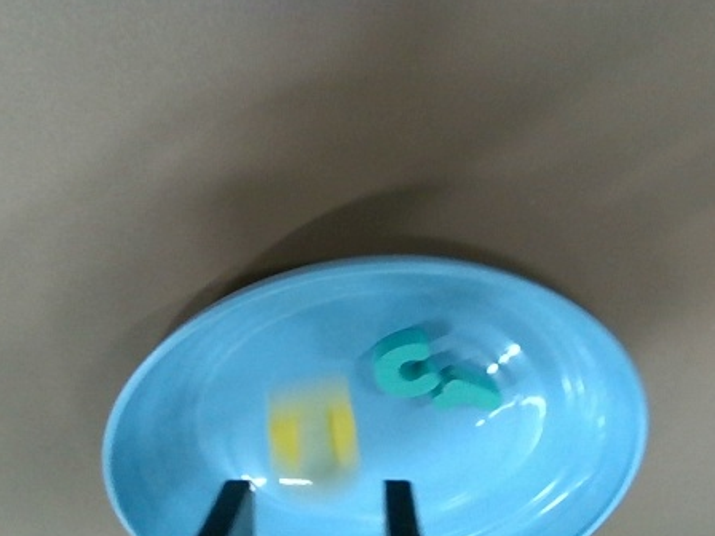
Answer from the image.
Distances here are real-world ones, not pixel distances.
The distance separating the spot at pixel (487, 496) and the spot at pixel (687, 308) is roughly 11cm.
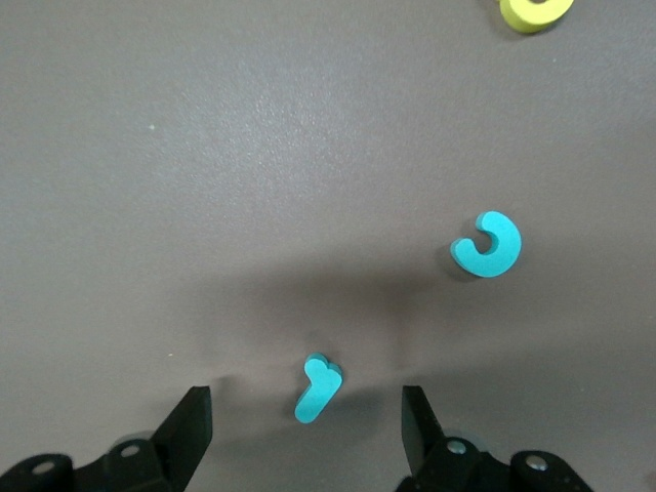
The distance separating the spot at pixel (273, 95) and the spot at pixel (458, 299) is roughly 11cm.
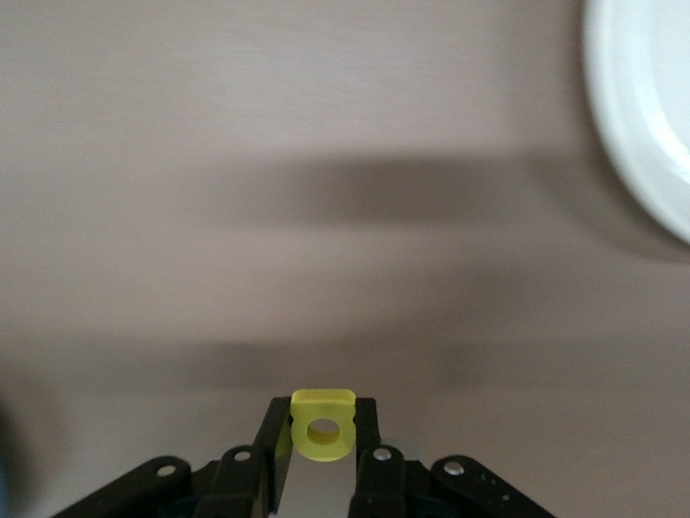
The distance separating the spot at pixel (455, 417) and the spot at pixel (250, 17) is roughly 21cm.
